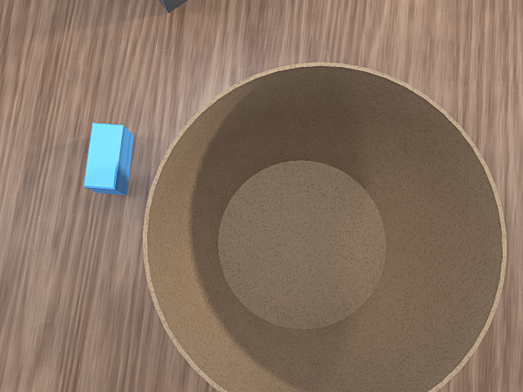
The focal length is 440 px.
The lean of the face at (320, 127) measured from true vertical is 16°.
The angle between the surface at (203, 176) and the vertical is 14°.
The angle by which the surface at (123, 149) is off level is 89°.
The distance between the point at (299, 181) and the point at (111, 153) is 15.4 cm.
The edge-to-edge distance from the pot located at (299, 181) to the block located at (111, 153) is 6.6 cm.
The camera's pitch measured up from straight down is 8°.
